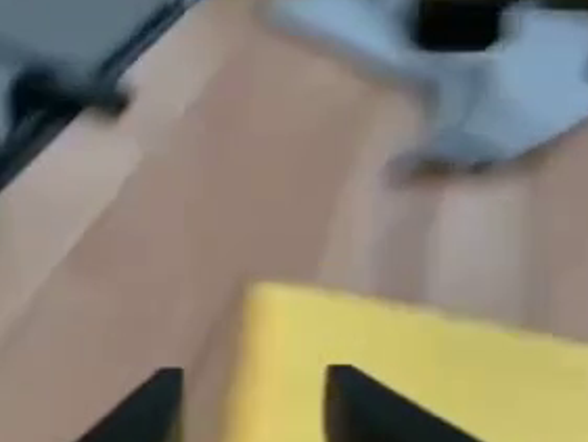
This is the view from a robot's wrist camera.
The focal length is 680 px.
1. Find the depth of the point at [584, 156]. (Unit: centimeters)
Around 40.6 cm.
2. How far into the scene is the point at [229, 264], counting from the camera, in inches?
Its depth is about 10.9 in.
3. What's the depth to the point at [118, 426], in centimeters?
Looks like 7.8 cm.
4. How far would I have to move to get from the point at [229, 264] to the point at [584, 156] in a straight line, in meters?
~0.230 m
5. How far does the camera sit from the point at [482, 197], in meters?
Looks like 0.353 m.
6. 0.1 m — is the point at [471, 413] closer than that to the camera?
No.
